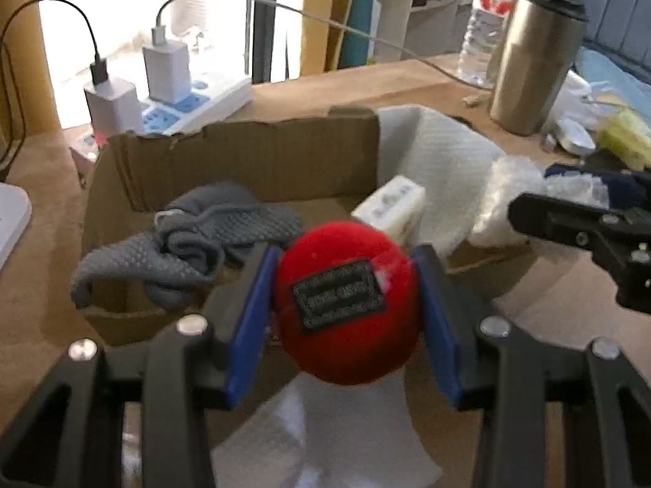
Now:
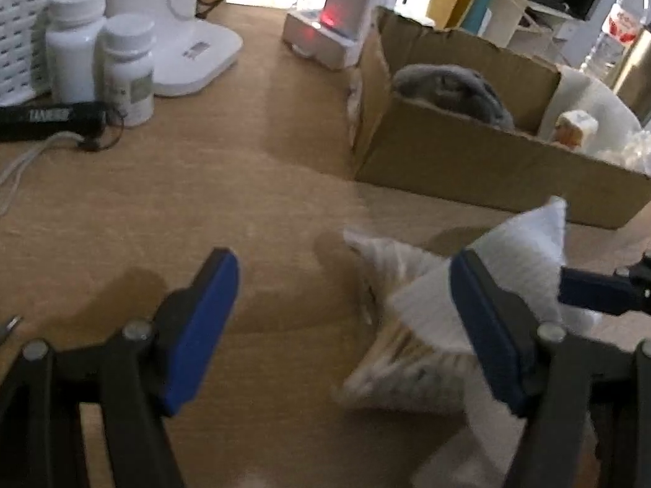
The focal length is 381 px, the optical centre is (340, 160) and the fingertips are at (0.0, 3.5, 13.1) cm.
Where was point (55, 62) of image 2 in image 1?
out of view
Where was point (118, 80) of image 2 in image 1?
out of view
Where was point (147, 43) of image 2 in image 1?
out of view
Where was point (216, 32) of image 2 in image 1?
[8, 198]
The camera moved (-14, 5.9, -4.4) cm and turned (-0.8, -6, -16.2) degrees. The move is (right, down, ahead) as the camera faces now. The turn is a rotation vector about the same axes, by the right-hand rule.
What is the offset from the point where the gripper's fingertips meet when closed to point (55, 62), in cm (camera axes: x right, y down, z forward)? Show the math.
Match in image 1: out of view, so can't triangulate
Depth by eye ≈ 16.4 cm
Right of the camera ≈ -16.0 cm
Down from the camera ≈ -5.5 cm
Offset = (right, down, depth) − fingertips = (-16.0, -5.5, 16.4) − (0.0, 3.5, 13.1) = (-16.0, -9.0, 3.3) cm
Would closing now pinch that exact spot? no
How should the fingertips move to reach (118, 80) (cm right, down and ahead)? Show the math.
Match in image 1: out of view, so can't triangulate
Depth by eye ≈ 17.9 cm
Right of the camera ≈ -12.1 cm
Down from the camera ≈ -4.3 cm
Offset = (right, down, depth) − fingertips = (-12.1, -4.3, 17.9) − (0.0, 3.5, 13.1) = (-12.1, -7.8, 4.8) cm
Would closing now pinch that exact spot? no
